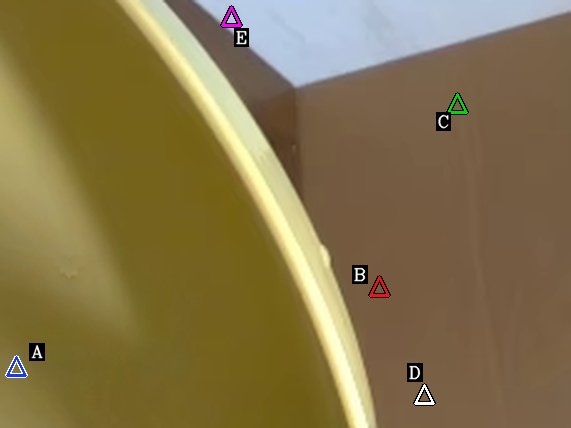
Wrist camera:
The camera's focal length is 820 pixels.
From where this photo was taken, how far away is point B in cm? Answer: 75.4
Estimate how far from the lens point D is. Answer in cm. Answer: 71.1
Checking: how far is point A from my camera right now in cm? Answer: 14.1
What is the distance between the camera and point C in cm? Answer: 77.0
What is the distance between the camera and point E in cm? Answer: 73.7
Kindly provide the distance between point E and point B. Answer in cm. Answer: 28.1
